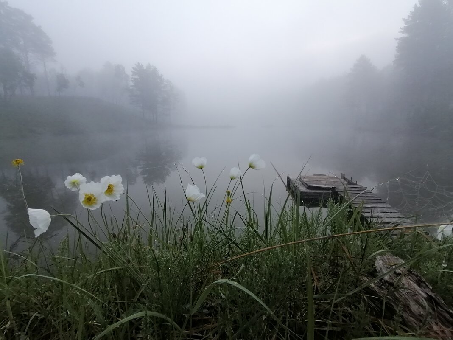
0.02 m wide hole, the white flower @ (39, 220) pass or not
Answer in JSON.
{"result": false}
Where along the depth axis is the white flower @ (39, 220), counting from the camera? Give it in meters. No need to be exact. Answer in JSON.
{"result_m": 0.41}
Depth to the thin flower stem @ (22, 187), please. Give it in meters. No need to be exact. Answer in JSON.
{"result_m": 0.48}
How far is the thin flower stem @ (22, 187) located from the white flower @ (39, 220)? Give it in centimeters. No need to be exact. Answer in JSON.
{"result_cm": 12}
